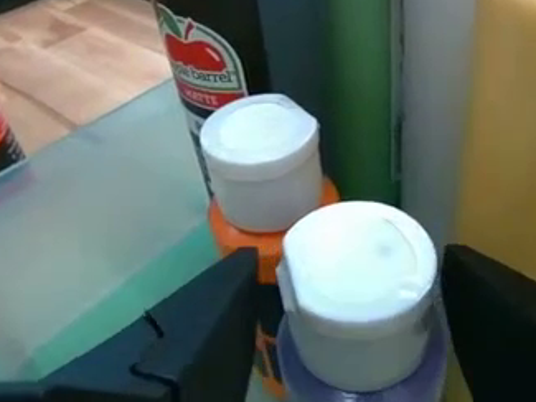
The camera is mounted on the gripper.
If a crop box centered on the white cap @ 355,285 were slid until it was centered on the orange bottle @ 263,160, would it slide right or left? Left
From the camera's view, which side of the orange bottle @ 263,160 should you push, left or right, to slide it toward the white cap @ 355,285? Left
